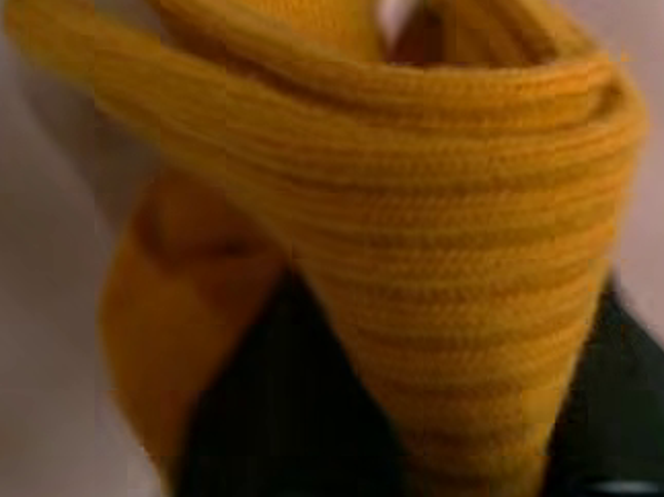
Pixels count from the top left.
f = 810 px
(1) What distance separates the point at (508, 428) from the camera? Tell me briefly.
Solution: Depth: 57 millimetres.
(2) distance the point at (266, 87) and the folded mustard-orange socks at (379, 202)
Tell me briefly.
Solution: Best guess: 15 millimetres.
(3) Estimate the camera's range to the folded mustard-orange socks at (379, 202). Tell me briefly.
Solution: 54 millimetres from the camera.
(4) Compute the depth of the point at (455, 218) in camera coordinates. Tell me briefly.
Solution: 54 millimetres.
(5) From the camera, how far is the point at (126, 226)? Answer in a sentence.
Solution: Its depth is about 118 millimetres.
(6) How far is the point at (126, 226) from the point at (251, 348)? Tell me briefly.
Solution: roughly 61 millimetres
